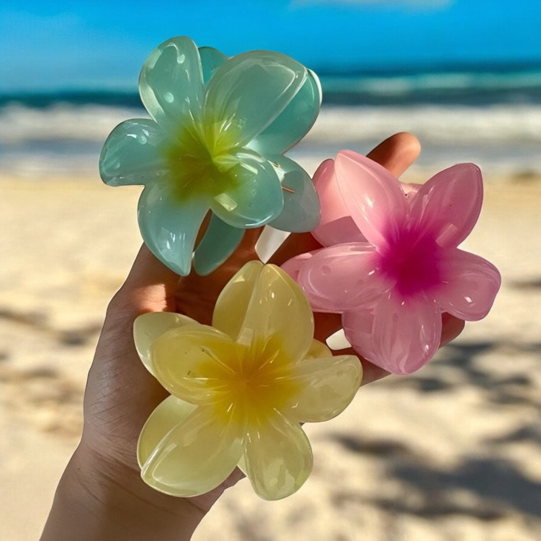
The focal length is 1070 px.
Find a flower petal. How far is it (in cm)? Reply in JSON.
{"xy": [194, 455], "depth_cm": 34.9}
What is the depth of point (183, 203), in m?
0.361
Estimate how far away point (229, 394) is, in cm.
35.6
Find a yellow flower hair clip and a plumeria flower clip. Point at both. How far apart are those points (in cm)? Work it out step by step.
Yellow flower hair clip: pixel (239, 388), depth ≈ 35.7 cm
Plumeria flower clip: pixel (215, 150), depth ≈ 36.5 cm
Difference across the image ≈ 8.0 cm
Depth difference = 36.5 - 35.7 = 0.8 cm
Distance = sqrt(difference across the image^2 + depth difference^2) = sqrt(8.0^2 + 0.8^2) = 8.0 cm
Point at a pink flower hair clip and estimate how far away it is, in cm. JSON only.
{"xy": [395, 257], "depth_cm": 37.8}
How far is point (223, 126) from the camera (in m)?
0.362
